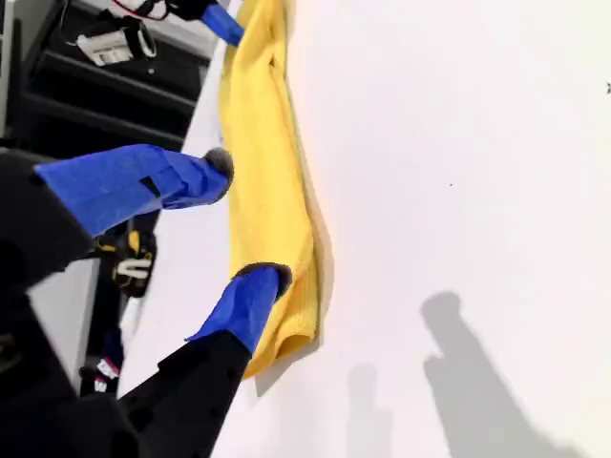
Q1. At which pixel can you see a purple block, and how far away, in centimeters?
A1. I can't answer that: there isn't a purple block in the photo.

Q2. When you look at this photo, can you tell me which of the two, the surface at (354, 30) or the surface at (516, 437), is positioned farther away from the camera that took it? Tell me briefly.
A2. Farther: the surface at (354, 30)

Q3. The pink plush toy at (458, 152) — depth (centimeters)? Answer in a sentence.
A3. This photo doesn't show any pink plush toy.

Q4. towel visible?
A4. Yes

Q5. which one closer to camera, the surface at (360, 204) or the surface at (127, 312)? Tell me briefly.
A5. the surface at (360, 204)

